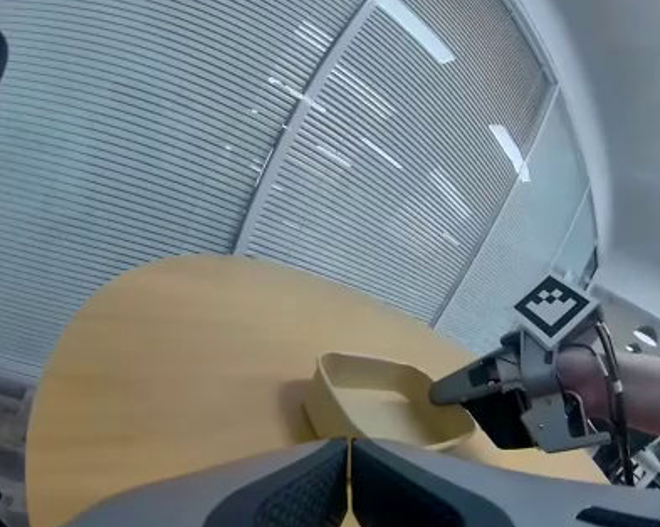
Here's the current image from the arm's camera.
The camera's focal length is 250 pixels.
Operator: the depth at the spot at pixel (x=482, y=395)?
[A] 448 mm
[B] 630 mm
[C] 319 mm
[D] 227 mm
Robot: D
Operator: For the container located at (x=382, y=396) and the spot at pixel (x=294, y=120), which is farther from the camera?
[A] the container located at (x=382, y=396)
[B] the spot at pixel (x=294, y=120)
Robot: B
Operator: What depth would a depth sensor at the camera report for the spot at pixel (x=200, y=173)?
[A] 281 mm
[B] 789 mm
[C] 471 mm
Robot: B
Operator: distance from camera to the spot at pixel (x=324, y=292)?
[A] 1619 mm
[B] 1122 mm
[C] 778 mm
[D] 2336 mm
Robot: C
